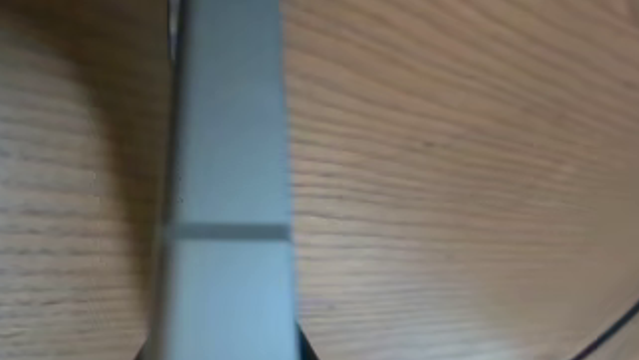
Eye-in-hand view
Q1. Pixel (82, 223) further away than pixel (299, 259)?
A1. No

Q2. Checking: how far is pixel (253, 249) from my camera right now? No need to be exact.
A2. 56 millimeters

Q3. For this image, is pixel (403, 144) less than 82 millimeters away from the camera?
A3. No

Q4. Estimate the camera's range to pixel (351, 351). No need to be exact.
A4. 233 millimeters

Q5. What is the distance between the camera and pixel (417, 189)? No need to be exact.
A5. 190 millimeters

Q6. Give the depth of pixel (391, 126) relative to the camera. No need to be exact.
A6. 163 millimeters

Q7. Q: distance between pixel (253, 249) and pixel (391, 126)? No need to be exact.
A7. 111 millimeters

